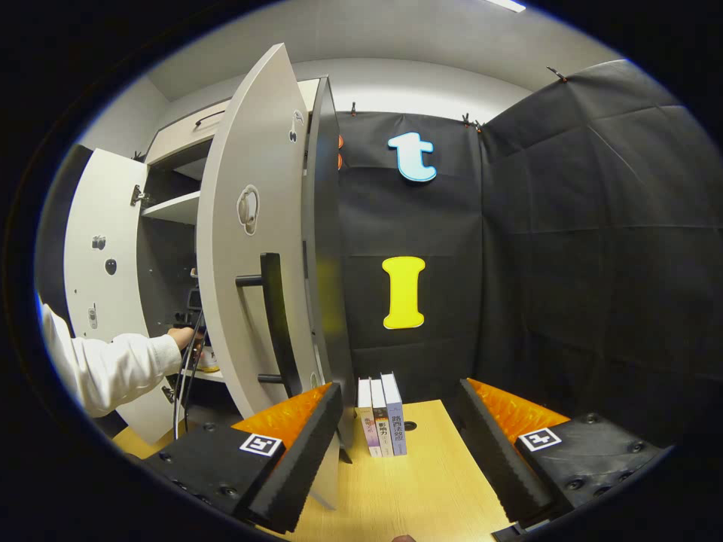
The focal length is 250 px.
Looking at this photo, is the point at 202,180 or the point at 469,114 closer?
the point at 202,180

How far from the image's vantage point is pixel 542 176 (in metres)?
0.64

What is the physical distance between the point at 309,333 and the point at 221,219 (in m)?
0.29

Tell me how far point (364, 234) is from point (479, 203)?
570mm

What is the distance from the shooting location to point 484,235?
39.50 inches

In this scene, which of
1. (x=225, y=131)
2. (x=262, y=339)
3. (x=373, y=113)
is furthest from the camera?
(x=373, y=113)

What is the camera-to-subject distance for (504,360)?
84.9 centimetres

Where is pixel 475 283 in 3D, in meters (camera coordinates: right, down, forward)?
(0.516, 0.063, 1.008)

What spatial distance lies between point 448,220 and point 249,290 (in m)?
0.96

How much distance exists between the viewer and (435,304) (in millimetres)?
996

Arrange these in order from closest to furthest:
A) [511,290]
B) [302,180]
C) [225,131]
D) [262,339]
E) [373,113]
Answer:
[225,131], [262,339], [302,180], [511,290], [373,113]

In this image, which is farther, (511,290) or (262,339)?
(511,290)

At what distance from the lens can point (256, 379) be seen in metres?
0.18

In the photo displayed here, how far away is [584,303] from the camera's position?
1.638 ft

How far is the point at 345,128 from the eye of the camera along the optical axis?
93.7 centimetres

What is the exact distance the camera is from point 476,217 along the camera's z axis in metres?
1.00

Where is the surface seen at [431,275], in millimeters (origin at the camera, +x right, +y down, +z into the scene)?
(297, 23, 989)

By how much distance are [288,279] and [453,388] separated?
1.11 meters

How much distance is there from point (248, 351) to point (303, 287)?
0.722ft

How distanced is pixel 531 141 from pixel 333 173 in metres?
0.79

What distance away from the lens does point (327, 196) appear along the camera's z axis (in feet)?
1.71

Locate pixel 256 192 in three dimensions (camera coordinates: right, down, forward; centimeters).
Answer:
(-11.0, -9.1, 22.1)

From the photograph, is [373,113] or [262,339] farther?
[373,113]
